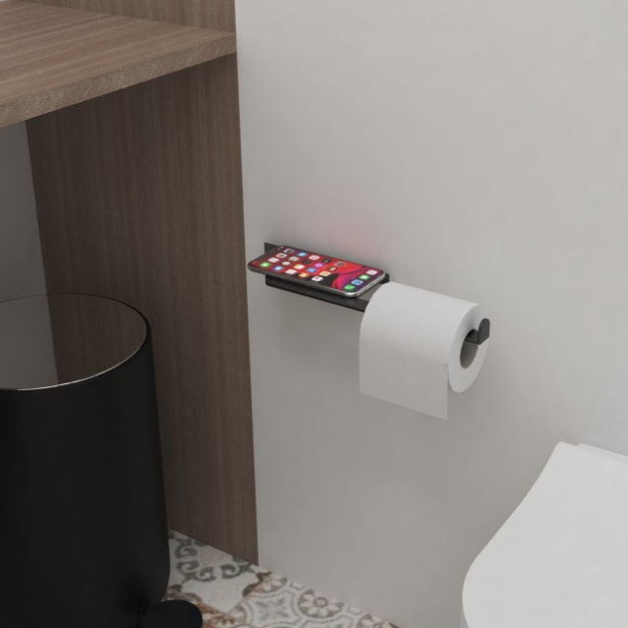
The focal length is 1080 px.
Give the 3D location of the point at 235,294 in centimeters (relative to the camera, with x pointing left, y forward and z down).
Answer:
(13, 176, -3)

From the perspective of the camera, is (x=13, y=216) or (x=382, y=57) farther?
(x=13, y=216)

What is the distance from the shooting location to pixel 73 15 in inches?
65.9

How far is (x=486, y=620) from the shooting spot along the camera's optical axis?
46.3 inches

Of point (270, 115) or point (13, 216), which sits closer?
point (270, 115)

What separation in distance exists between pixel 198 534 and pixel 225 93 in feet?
2.84

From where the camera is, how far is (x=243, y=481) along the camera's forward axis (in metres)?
1.93

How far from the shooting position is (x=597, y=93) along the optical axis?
1.31 m

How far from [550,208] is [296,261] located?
0.39 meters

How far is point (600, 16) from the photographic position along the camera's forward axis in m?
1.27

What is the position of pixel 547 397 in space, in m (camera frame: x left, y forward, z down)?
(-0.33, 1.51, 0.12)

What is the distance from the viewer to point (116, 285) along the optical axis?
1908mm

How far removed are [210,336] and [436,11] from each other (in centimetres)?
70

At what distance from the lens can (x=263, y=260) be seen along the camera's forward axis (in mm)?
1607

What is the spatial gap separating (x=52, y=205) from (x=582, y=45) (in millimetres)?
1004

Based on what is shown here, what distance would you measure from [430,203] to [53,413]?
62 centimetres

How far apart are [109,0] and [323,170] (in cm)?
44

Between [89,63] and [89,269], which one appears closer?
[89,63]

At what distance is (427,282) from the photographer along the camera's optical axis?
1558mm

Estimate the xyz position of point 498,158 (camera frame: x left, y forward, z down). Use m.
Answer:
(-0.24, 1.41, -0.20)

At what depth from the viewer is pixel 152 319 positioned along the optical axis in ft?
6.22
